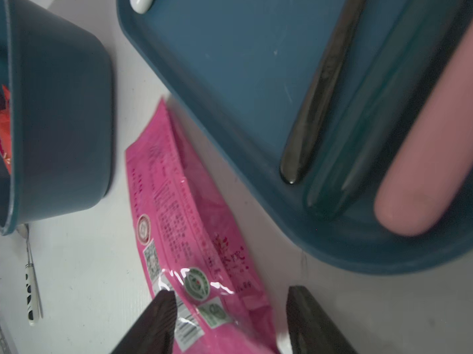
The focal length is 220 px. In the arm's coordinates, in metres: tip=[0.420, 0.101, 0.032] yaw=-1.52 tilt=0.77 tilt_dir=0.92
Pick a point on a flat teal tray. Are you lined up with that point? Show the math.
Flat teal tray: pixel (227, 47)
Where the gripper would land if it went straight down: (218, 293)
Offset right in the picture ≈ -0.008 m (measured parallel to the ground, though from here the point appears right of the landing spot)
Offset up in the picture ≈ 0.107 m
Picture right, in the arm's axes = (cos(yaw), sin(yaw)) = (cos(-1.52), sin(-1.52)) = (0.051, -0.999)
Picture up, in the arm's axes = (-sin(yaw), cos(yaw)) = (0.999, 0.051)
Move = offset right × picture right + offset up × picture up = -0.008 × (0.051, -0.999) + 0.107 × (0.999, 0.051) = (0.106, 0.013) m
Target = tip + move = (0.420, 0.101) + (0.106, 0.013) = (0.526, 0.114) m
Distance to move = √(0.106² + 0.013²) = 0.107 m
Lined up (within 0.02 m)? 0.107 ≥ 0.02, so no
